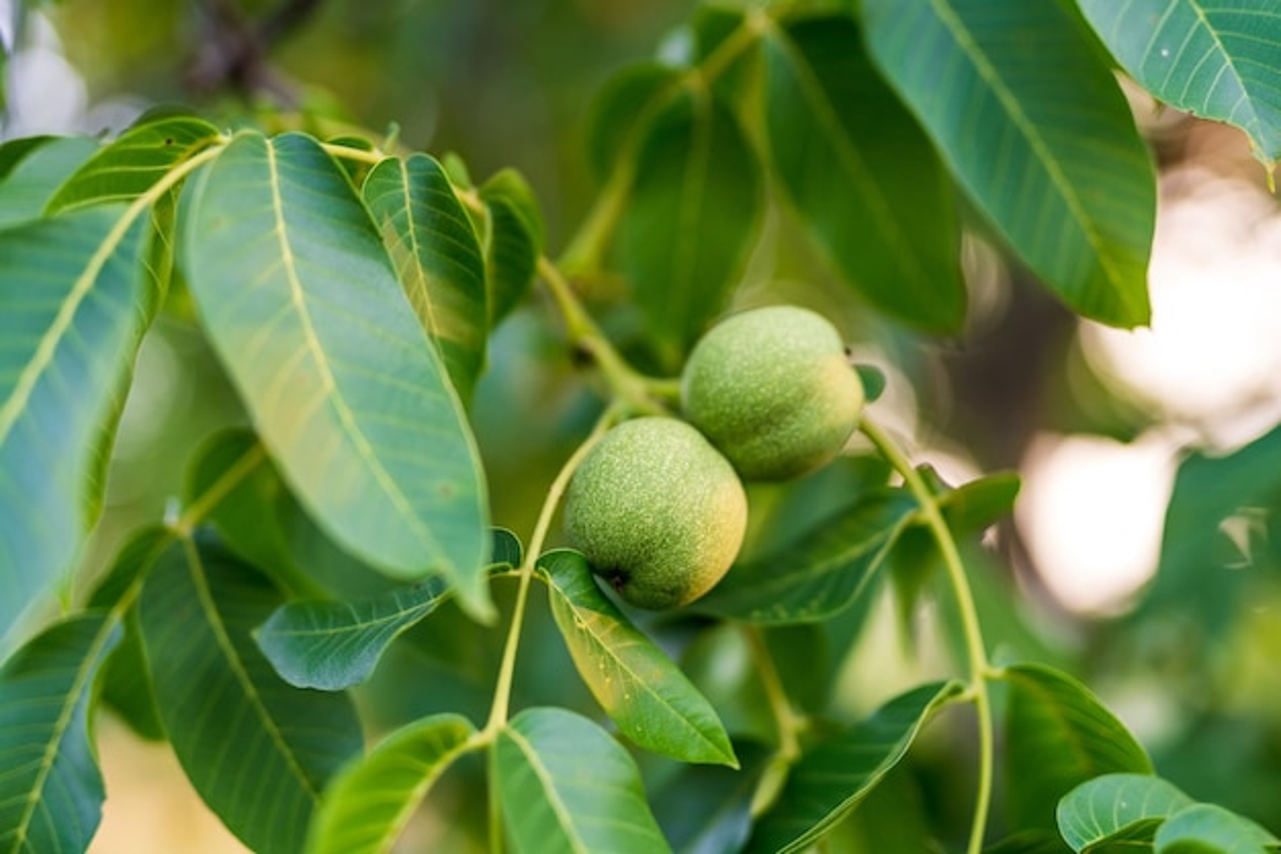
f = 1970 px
Q: is the green leaf at column 334, row 361 nearer to camera compared to the leaf stem at column 528, row 570
Reply YES or NO.
A: YES
Q: What's the depth to the green walnut at column 655, row 513?
A: 46.8 centimetres
Q: Measure the green leaf at column 334, row 361 to the leaf stem at column 528, row 570, straight line.
A: 8.9 centimetres
Q: Can you measure the spot at column 639, row 689 to the green walnut at column 655, row 513?
A: 4.6 centimetres
Q: I need to know: is the spot at column 373, row 617 nearer the camera than the spot at column 850, row 127 is? Reply YES or NO.
A: YES
Q: how far away is the spot at column 211, row 207 from the camera in this shot
A: 41.1 centimetres
Q: What is the Euclidean distance between the spot at column 373, row 617 and the spot at column 850, row 127?
A: 26.1 centimetres
Q: What depth would a depth sensor at the camera report for the spot at column 639, row 689?
A: 44.4 centimetres
